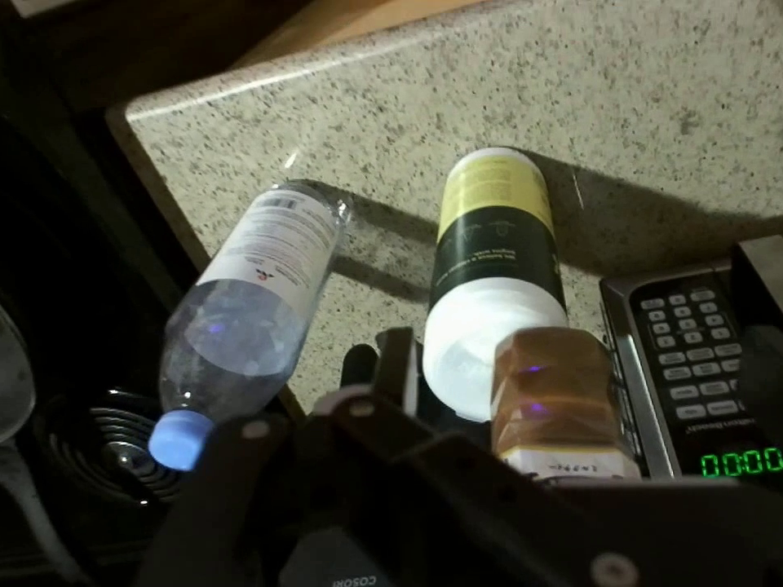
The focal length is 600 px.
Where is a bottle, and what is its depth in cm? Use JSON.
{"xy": [236, 327], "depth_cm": 36.2}
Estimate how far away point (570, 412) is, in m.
0.248
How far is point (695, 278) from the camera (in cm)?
48.2
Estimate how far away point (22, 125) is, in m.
0.426
